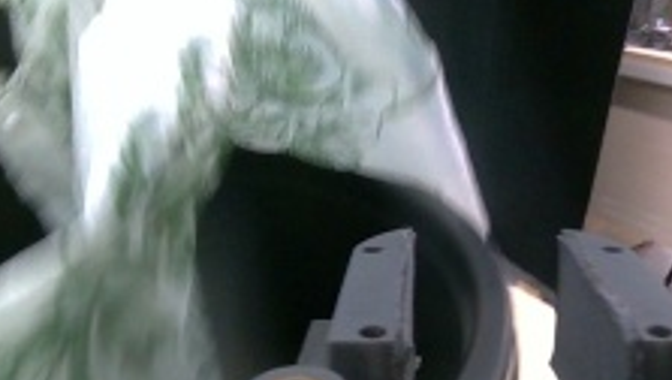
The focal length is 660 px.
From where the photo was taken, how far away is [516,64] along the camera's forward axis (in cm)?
159.1

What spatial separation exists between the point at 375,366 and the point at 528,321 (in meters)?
0.599

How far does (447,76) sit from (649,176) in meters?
0.612

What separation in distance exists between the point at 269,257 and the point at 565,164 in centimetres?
138.5

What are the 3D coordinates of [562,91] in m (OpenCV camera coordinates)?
(0.531, -0.231, 1.499)

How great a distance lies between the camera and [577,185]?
1522mm

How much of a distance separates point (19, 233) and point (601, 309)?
26.8 centimetres

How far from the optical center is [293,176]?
27.1cm

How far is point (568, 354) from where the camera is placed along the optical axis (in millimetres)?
95

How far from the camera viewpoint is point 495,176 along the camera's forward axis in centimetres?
172.2

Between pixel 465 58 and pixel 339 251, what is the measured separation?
153.8 cm

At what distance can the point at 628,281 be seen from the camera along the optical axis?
0.082 m

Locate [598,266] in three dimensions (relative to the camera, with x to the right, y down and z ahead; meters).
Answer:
(0.037, 0.011, 0.088)

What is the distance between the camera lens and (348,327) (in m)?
0.080

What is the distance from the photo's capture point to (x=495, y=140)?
169.3 cm

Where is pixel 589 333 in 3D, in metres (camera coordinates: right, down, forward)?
(0.034, 0.019, 0.084)

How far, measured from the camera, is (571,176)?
152.7cm
